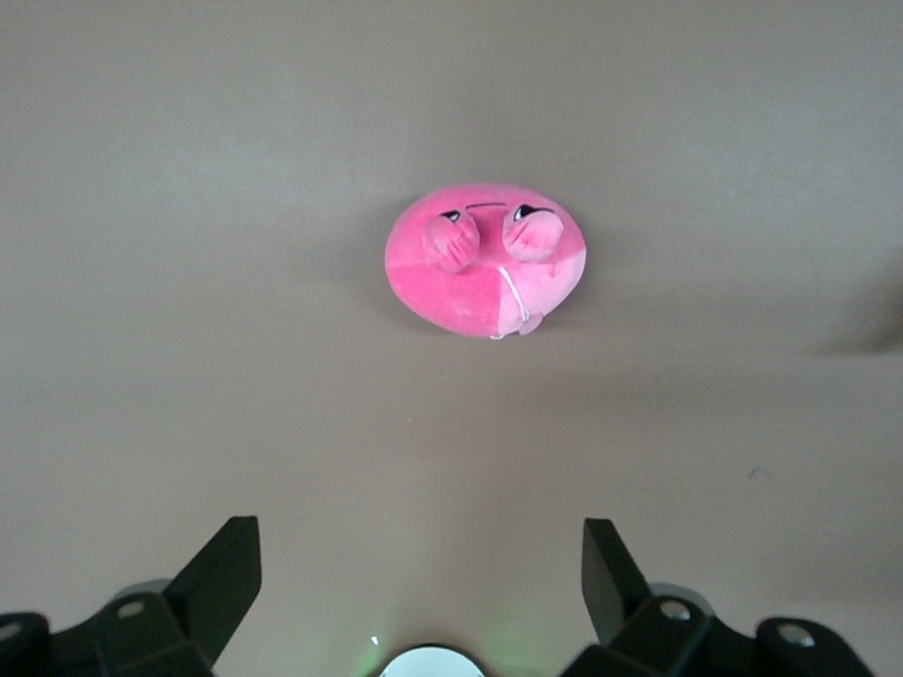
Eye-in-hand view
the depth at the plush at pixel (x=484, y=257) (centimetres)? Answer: 45.9
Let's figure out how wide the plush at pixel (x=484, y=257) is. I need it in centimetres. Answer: 18.6
